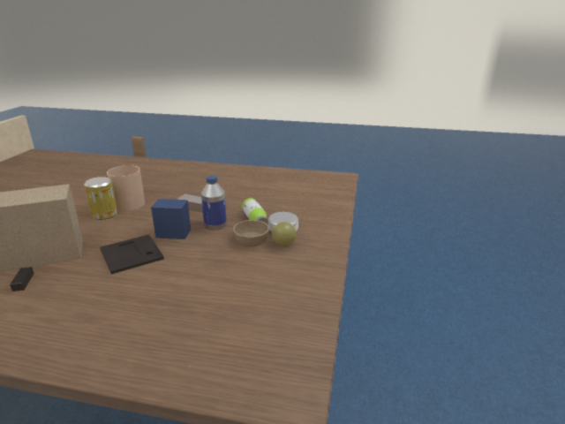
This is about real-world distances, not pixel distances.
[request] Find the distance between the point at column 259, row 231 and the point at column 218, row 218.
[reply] 12.2cm
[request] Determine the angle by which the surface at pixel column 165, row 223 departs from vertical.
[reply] 0 deg
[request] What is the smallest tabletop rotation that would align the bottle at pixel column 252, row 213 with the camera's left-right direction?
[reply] 68 deg
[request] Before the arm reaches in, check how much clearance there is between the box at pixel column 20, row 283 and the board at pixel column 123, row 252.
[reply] 15.4cm
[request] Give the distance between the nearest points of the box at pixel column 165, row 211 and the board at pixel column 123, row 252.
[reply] 1.3cm
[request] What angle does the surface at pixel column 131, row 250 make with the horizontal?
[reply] 1 deg
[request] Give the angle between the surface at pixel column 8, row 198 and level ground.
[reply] 0 deg
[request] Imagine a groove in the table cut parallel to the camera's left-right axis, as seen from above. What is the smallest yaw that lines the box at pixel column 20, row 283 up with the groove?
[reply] 79 deg
